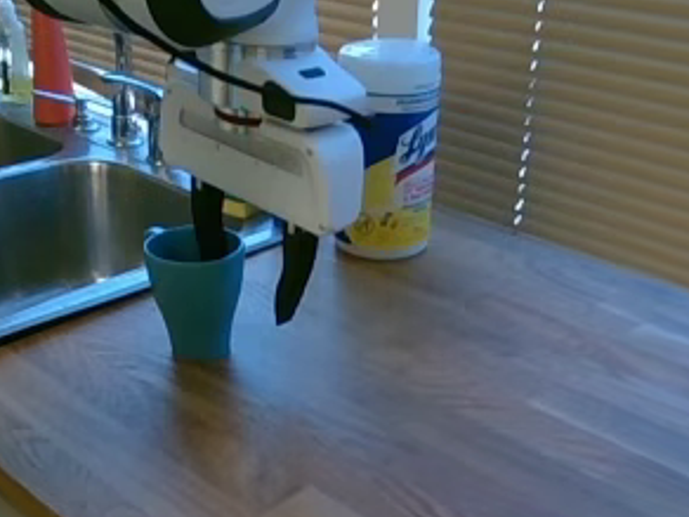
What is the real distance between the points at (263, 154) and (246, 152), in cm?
1.6
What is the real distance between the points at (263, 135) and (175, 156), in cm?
11.4
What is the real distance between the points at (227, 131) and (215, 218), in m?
0.085
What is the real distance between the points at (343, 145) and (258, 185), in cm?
8.5
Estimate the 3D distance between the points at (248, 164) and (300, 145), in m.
0.070
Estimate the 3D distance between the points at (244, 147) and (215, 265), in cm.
12.5
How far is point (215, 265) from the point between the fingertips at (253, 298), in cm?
4.5
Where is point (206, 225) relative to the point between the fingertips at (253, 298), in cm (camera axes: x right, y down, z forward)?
-3.9, -6.0, -0.8
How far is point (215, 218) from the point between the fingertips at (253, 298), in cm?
7.3
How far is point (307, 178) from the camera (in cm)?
66.0
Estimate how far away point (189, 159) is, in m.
0.750
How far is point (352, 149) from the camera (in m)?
0.650
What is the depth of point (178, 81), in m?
0.727
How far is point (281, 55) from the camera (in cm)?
63.7
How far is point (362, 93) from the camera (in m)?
0.648
